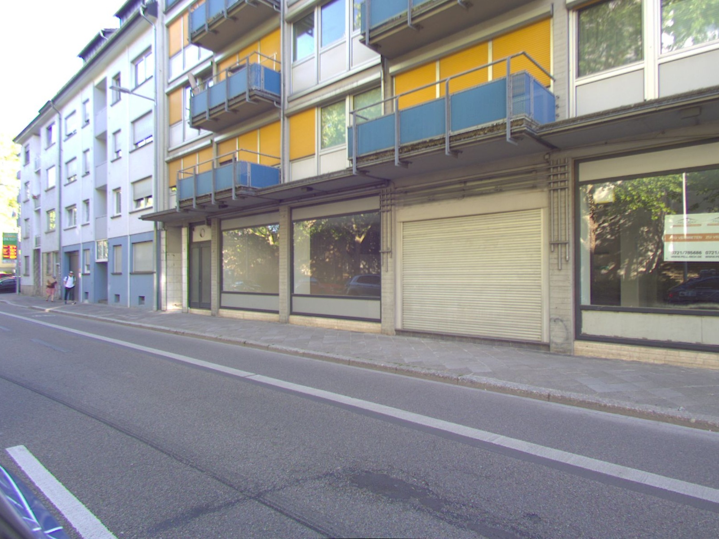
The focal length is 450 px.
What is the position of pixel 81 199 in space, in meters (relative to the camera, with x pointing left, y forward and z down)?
(16.15, 26.59, -3.97)

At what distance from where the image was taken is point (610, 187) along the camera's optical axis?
763 cm

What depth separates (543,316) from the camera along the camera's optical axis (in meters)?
8.10

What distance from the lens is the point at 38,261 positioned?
3498 cm

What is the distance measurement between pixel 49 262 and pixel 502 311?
110ft

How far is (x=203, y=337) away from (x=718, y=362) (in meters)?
10.8

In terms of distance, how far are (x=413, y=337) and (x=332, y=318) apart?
269 centimetres

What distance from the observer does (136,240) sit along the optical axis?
20.8 m

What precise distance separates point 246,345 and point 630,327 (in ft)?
25.3

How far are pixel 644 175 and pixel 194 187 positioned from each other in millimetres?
11974

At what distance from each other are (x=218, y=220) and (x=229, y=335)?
18.7 feet

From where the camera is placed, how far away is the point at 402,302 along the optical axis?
10337mm

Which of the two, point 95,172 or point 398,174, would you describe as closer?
point 398,174

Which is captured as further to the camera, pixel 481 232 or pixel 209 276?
pixel 209 276

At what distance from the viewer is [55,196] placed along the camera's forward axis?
30574 mm

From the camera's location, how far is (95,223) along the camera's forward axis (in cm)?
2498

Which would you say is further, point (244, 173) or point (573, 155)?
point (244, 173)

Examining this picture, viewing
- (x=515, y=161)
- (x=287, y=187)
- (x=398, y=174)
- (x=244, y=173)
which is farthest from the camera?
(x=244, y=173)

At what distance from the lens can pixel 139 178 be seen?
2058 cm

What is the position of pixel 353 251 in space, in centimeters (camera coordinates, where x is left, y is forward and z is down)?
(26, 2087, -80)

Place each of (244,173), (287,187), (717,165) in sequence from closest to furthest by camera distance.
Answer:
(717,165)
(287,187)
(244,173)

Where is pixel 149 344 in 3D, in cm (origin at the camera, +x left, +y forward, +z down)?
(507, 1101, 176)

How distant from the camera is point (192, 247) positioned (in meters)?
17.2
